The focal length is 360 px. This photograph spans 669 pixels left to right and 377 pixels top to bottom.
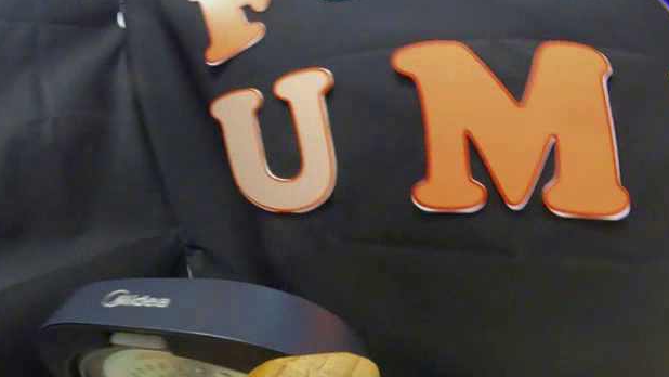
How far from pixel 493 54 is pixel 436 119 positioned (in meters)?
0.160

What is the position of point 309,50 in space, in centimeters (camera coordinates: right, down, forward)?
(-3.1, -29.2, 60.1)

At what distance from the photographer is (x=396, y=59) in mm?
533

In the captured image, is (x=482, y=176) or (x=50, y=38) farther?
(x=50, y=38)

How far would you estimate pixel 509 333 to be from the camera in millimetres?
482

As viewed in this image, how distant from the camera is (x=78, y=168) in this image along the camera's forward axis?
0.697 meters

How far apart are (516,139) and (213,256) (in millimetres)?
698

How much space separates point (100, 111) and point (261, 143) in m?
0.477

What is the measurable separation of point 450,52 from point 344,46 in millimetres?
181

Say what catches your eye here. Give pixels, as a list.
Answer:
- open lid (195, 354)

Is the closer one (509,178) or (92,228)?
(509,178)

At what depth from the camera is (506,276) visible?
48.7cm

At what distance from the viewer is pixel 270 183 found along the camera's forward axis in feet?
2.234

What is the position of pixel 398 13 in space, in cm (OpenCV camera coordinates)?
(12.8, -34.0, 52.0)

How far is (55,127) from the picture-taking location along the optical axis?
65.1 centimetres

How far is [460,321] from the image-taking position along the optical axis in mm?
524

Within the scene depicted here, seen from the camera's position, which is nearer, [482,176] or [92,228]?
[482,176]

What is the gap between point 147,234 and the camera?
774 mm
